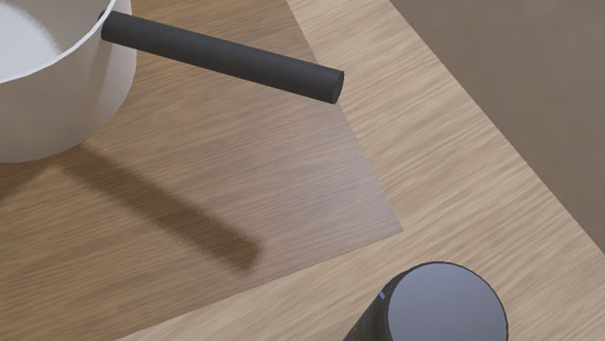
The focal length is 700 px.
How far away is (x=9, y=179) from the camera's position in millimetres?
530

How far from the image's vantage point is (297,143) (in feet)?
1.877

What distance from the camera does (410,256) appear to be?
21.33 inches

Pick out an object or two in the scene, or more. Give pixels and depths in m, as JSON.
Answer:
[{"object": "pot", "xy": [15, 23], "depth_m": 0.586}, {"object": "jar", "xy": [424, 340], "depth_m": 0.364}]

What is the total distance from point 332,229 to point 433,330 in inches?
7.31

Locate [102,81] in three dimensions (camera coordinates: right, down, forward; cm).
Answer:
(-14.9, -6.6, 51.1)

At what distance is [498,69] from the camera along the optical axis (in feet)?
3.039

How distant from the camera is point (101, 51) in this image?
1.590ft

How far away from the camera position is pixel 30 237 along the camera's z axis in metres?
0.512

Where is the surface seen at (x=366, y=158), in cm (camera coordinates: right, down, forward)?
(5.2, -1.0, 57.3)

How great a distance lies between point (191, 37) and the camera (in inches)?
17.84

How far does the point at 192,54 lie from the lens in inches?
17.80
